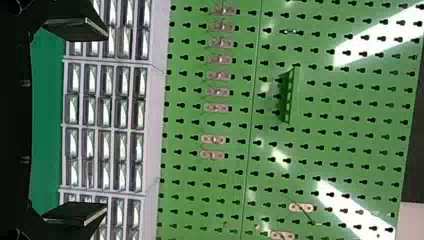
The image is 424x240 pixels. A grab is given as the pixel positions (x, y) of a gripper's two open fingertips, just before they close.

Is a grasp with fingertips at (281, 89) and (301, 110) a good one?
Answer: Yes

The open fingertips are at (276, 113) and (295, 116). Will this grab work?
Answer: No

